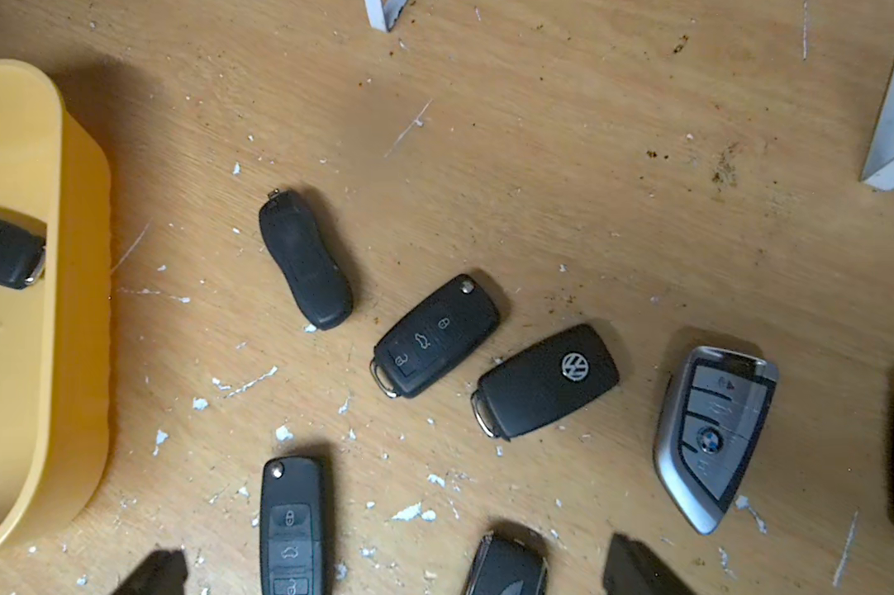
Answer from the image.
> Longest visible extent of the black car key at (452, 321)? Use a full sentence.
A ruler laid along the black car key at (452, 321) would read about 7.0 cm.
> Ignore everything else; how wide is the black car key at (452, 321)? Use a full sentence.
From the image, the width of the black car key at (452, 321) is estimated at 3.3 cm.
